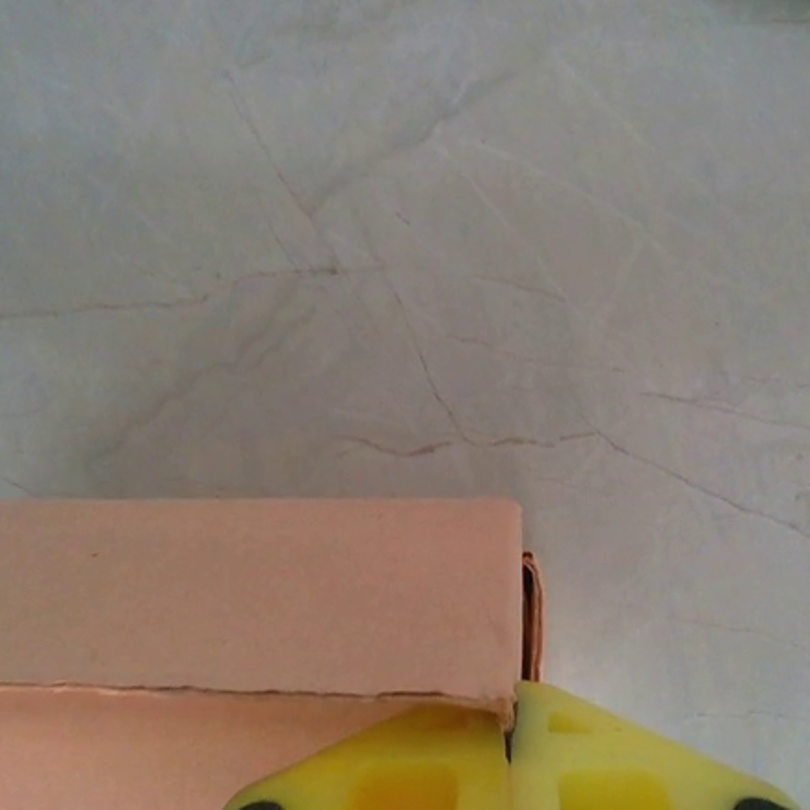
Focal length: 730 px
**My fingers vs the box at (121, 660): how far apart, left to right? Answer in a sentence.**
The horizontal offset in the image from the tool tip to the box at (121, 660) is 46 mm to the left.

